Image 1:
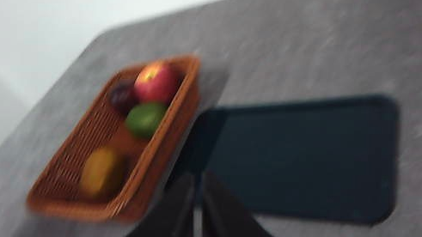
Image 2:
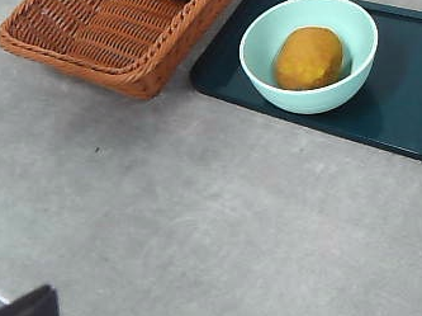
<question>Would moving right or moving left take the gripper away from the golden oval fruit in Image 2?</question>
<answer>Left.</answer>
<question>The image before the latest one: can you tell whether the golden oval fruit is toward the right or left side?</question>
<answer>Left.</answer>
